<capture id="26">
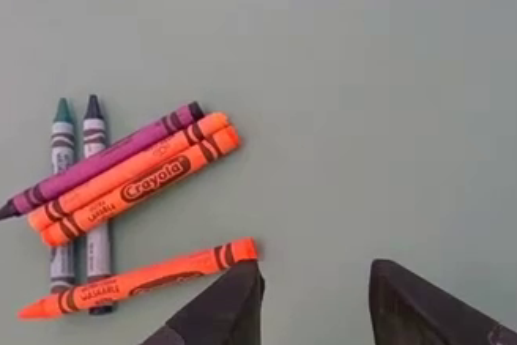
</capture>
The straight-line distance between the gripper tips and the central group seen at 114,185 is 109 millimetres.
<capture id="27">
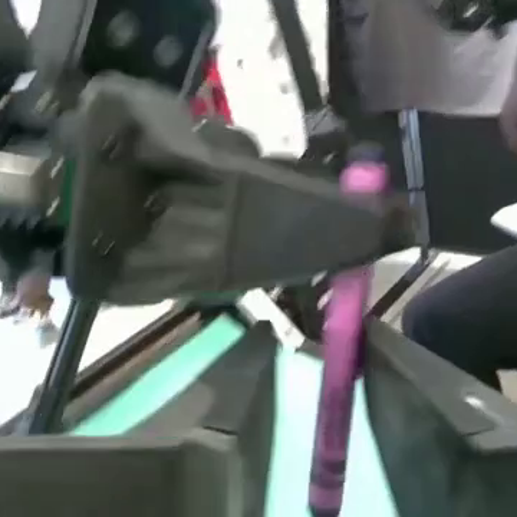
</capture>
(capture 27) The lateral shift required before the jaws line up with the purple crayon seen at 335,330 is 4 millimetres to the right.
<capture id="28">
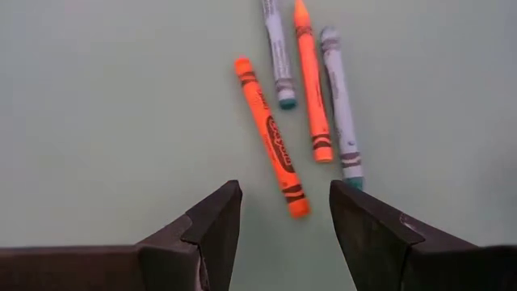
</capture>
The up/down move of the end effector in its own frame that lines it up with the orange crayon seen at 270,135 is 20 millimetres up.
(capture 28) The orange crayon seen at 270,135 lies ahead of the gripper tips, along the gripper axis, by 20 millimetres.
